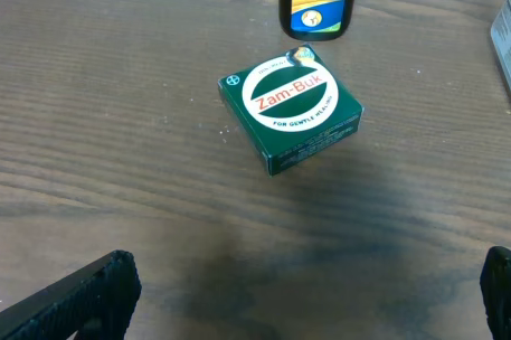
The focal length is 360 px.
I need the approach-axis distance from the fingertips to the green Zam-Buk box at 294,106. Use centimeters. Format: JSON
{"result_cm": 12.6}
